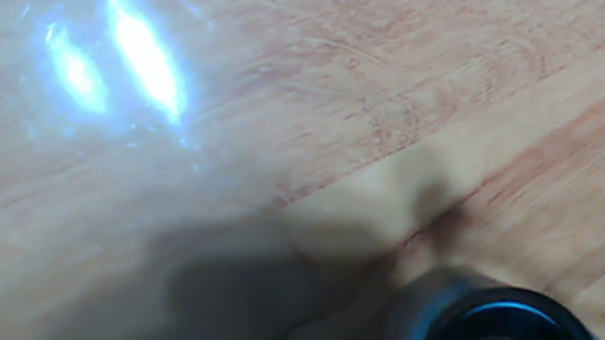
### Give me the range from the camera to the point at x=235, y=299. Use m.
It's 0.338 m away.

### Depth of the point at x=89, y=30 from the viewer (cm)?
It's 32.4 cm away.

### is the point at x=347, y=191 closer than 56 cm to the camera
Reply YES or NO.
YES

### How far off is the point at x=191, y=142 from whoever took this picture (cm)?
Roughly 33.2 cm from the viewpoint.

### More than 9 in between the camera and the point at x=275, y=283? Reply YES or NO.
YES

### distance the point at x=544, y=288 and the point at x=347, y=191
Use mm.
Around 115 mm, point to point.

